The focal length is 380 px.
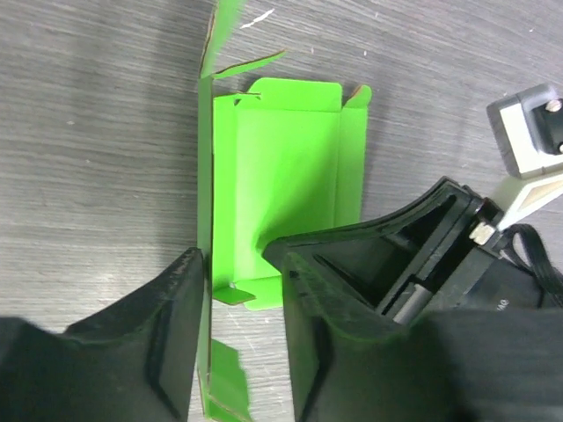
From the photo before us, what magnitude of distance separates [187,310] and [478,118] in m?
0.316

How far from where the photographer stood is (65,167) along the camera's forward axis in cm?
19.8

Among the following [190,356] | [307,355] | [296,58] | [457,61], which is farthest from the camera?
[457,61]

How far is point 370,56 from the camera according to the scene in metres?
0.275

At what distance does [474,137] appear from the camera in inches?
13.27

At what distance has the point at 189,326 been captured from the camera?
110 mm

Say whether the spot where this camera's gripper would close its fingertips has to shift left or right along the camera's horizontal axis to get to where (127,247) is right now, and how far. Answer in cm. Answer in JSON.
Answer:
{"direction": "left", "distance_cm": 7.7}

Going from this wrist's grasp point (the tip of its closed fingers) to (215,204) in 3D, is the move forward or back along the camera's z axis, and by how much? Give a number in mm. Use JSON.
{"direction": "forward", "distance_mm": 92}

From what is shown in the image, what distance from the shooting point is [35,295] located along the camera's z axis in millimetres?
203

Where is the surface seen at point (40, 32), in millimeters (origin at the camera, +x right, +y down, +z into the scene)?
(-122, -91, 182)

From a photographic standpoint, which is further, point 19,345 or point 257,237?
point 257,237

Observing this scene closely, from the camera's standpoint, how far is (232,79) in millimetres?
232

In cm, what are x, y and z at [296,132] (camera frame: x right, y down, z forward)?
(0.9, -5.3, 25.9)

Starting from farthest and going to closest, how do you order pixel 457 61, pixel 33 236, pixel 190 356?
pixel 457 61 → pixel 33 236 → pixel 190 356

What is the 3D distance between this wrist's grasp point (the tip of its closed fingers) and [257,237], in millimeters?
112

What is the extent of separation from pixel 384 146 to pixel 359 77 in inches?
2.17

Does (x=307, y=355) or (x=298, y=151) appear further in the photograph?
(x=298, y=151)

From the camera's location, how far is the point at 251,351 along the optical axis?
276 millimetres

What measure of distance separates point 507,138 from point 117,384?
0.662 feet

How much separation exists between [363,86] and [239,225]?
130mm

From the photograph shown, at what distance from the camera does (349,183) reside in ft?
0.925

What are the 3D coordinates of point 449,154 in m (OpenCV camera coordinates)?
(0.137, -0.047, 0.327)

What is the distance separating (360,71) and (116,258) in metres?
0.206

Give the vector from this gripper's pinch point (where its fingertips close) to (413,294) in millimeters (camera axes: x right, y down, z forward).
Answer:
(84, 24, 55)

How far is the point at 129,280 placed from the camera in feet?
0.741

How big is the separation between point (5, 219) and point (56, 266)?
37mm

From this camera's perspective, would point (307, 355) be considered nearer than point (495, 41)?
Yes
